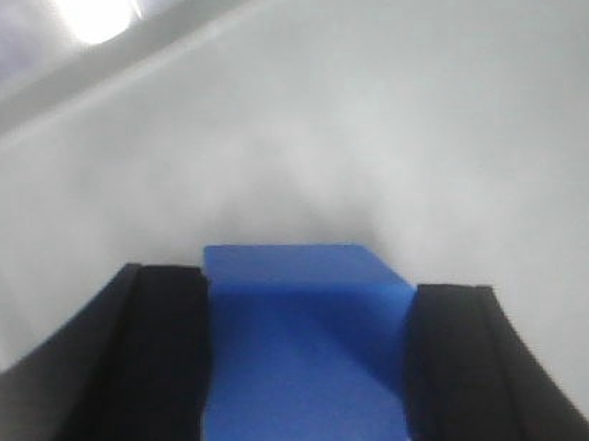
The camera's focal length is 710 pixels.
- closest to cam between point (x=150, y=247) and point (x=285, y=368)? Reply in plain English.
- Comparing point (x=150, y=247) and point (x=285, y=368), the smaller distance from the camera belongs to point (x=285, y=368).
- Less than 20in between the lens and point (x=149, y=206)? (yes/no)
- yes
- Along the viewing direction, how far away is point (x=406, y=124)? Reply in plain English.
- The image puts point (x=406, y=124) at a depth of 9.4in.
- Estimate the distance from the camera to point (x=354, y=56). Reply in plain English.
- The scene depth at point (x=354, y=56) is 9.4in.
- is point (x=470, y=56) closer than 7.4in to the camera
(yes/no)
- no
- depth of point (x=268, y=185)
Reply in plain English.
- From the lens, point (x=268, y=185) is about 9.3in away.
